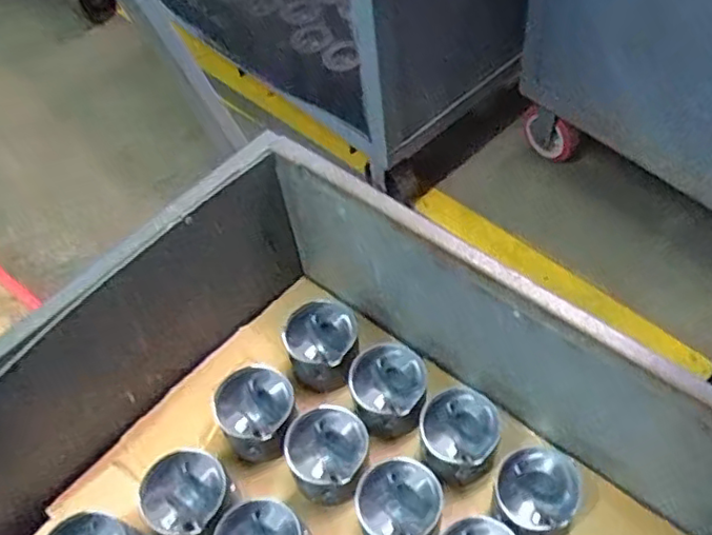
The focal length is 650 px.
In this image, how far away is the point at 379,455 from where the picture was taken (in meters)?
0.741

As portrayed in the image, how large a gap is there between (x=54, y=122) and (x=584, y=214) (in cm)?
133.8

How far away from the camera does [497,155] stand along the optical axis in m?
1.619

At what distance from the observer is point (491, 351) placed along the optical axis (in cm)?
72.6

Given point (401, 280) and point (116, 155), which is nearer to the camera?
point (401, 280)

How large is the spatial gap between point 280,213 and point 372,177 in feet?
2.182

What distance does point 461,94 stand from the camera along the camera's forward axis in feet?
4.676

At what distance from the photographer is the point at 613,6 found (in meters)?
1.173

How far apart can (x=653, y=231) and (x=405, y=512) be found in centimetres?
102.5

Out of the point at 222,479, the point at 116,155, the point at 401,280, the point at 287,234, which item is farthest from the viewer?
the point at 116,155

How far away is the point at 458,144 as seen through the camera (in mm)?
1576

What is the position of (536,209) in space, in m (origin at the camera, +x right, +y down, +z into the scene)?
(0.427, -0.135, 1.500)

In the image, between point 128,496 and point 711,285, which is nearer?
point 128,496

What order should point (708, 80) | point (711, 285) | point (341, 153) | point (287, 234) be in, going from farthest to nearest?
point (341, 153) → point (711, 285) → point (708, 80) → point (287, 234)

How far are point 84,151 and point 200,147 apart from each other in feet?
1.138

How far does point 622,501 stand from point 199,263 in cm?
55.7

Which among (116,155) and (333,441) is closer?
(333,441)

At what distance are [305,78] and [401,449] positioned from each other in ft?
2.942

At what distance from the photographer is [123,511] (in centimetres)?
72.3

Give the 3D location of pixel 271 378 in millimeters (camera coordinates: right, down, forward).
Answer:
(-94, 127, 736)

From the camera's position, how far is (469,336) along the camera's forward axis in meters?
0.736

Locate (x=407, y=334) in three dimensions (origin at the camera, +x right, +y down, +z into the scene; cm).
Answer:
(6.8, 8.7, 82.3)

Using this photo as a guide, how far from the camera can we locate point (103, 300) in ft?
2.196
